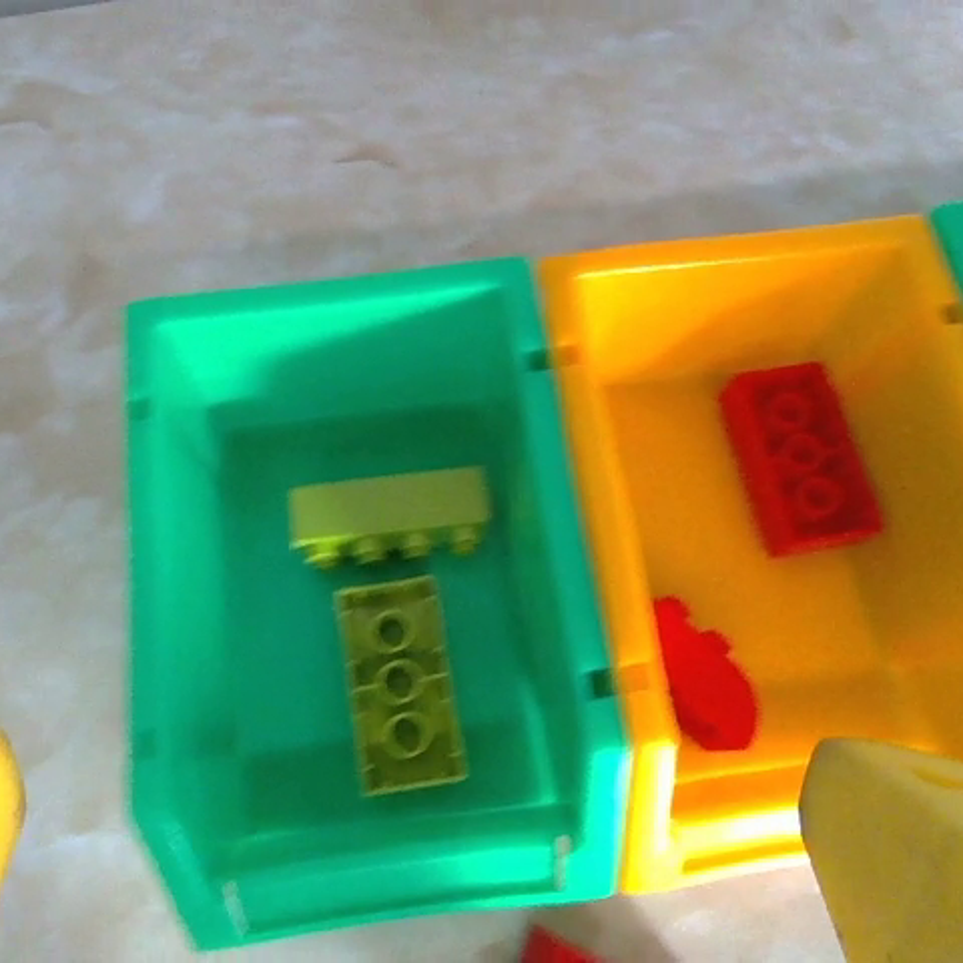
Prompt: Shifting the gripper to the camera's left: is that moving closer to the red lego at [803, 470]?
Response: no

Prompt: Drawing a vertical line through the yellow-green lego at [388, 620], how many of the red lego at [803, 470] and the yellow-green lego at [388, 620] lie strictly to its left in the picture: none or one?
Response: none

